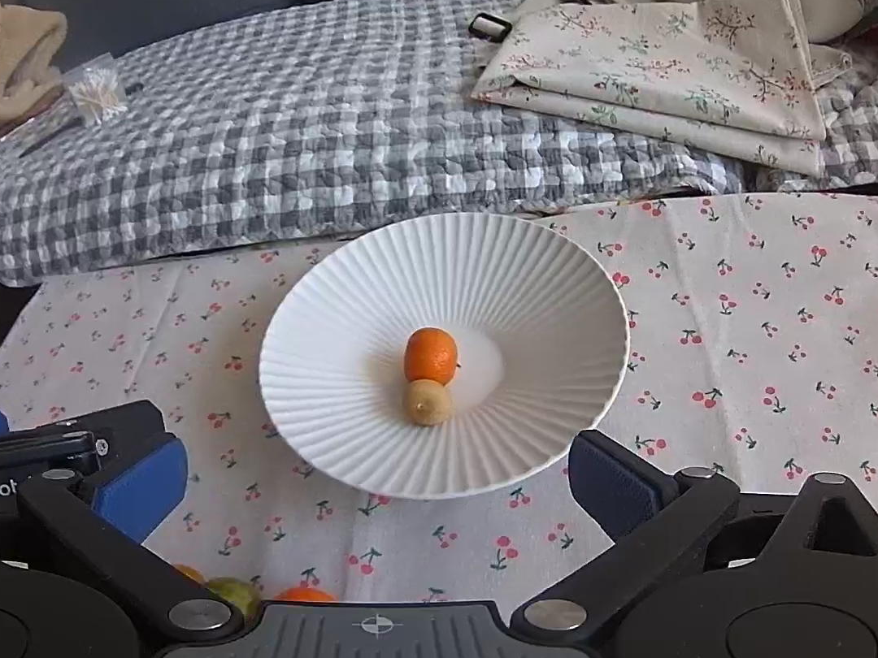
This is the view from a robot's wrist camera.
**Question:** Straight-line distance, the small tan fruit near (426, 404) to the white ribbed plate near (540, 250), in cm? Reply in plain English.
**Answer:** About 13.1 centimeters, straight-line.

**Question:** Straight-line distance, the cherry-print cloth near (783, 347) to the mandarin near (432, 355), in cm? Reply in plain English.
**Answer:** About 22.4 centimeters, straight-line.

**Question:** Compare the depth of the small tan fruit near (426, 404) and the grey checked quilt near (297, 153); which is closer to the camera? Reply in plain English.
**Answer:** The small tan fruit is closer.

